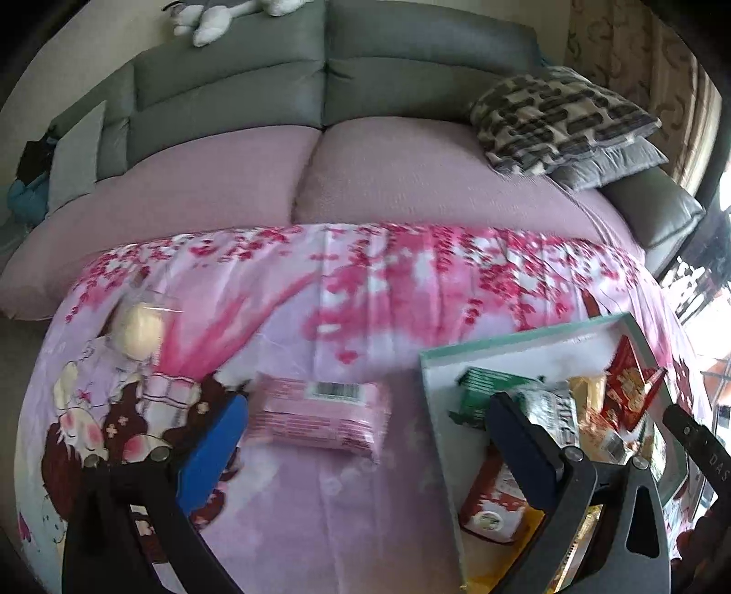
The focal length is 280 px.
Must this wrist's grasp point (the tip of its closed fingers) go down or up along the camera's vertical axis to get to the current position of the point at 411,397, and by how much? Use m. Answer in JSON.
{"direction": "down", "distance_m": 0.031}

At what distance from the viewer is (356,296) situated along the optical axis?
27.3 cm

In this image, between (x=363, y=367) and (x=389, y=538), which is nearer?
(x=389, y=538)

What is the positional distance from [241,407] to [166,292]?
0.855 ft

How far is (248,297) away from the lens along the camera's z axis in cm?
27.2

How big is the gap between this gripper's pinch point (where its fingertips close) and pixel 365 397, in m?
0.062

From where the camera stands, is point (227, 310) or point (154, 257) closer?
point (227, 310)

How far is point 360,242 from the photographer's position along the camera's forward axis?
32.5 cm

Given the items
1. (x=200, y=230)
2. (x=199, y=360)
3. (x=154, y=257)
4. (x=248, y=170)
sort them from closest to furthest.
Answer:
(x=199, y=360) < (x=154, y=257) < (x=200, y=230) < (x=248, y=170)

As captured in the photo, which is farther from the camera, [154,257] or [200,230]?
[200,230]

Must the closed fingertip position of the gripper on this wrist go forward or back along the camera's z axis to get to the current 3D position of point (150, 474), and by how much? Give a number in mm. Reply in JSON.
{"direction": "back", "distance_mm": 80}

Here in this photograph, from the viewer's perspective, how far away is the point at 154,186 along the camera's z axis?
470 mm

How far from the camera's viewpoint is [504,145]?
0.419 meters

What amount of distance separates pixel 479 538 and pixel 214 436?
0.177 meters

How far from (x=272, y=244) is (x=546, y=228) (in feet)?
1.335

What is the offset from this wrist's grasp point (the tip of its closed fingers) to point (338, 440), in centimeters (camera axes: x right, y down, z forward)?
(-1.6, 4.7, 3.8)

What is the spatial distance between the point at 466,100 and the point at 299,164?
1.820 ft

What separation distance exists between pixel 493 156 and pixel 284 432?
55.9 cm

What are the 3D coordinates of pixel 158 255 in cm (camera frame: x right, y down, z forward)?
(-29.0, -8.3, 31.0)

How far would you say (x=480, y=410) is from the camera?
0.182m

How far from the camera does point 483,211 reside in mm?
372

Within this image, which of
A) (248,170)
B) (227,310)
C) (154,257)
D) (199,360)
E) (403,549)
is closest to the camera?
(403,549)

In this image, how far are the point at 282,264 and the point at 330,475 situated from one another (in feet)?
0.722

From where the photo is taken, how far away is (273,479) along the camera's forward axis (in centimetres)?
17.5

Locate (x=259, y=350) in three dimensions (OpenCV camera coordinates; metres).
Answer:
(-0.094, 0.032, 0.238)

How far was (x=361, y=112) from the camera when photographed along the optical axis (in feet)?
2.246

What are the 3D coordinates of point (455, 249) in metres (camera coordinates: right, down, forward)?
(0.108, -0.077, 0.315)
